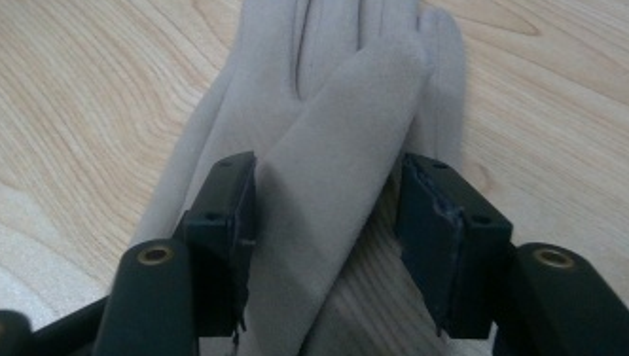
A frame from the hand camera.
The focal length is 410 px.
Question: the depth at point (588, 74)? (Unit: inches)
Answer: about 5.5in

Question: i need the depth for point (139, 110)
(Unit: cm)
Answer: about 13.4cm

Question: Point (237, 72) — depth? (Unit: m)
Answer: about 0.122m

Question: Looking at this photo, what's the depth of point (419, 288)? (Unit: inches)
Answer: about 3.4in

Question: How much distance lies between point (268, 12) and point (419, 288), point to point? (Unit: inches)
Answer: about 3.7in

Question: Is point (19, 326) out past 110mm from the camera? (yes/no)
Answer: no

